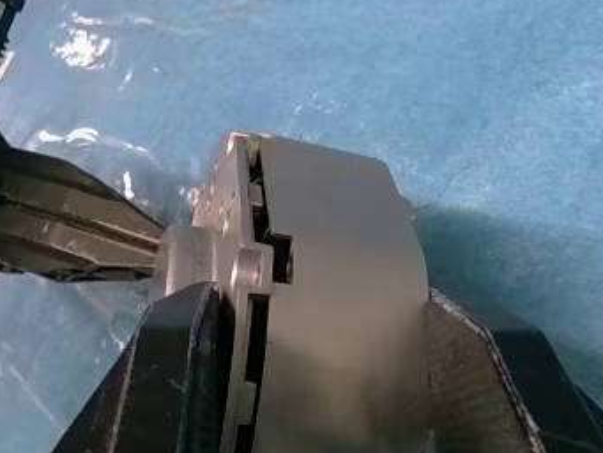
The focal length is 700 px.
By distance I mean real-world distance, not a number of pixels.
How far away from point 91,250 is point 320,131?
2.83 inches

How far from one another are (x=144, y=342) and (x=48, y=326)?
0.200 meters

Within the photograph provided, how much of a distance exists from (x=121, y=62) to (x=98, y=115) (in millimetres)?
27

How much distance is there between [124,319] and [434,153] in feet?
0.382

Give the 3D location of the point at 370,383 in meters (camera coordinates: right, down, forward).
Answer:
(0.009, 0.020, 0.091)

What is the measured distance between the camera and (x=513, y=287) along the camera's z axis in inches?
5.42

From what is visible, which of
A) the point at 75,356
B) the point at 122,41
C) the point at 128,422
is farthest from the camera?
the point at 122,41

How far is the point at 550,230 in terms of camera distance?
13.7cm

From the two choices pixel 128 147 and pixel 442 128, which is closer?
pixel 442 128

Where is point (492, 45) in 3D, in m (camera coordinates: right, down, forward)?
(0.044, -0.042, 0.166)

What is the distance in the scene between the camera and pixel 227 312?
93 mm

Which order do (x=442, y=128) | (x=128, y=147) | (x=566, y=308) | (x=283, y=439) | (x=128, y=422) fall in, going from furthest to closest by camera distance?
(x=128, y=147)
(x=442, y=128)
(x=566, y=308)
(x=283, y=439)
(x=128, y=422)

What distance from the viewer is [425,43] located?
0.596 ft

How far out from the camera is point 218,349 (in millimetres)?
89

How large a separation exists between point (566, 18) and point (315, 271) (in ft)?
0.315

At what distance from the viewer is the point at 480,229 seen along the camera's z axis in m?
0.148

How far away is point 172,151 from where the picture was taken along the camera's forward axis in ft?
0.817

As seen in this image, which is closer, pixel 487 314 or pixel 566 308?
pixel 487 314

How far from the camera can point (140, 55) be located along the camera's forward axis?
30.3 centimetres

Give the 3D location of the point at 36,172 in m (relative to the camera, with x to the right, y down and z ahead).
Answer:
(-0.067, -0.014, 0.173)

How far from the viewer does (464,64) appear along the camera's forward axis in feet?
0.556
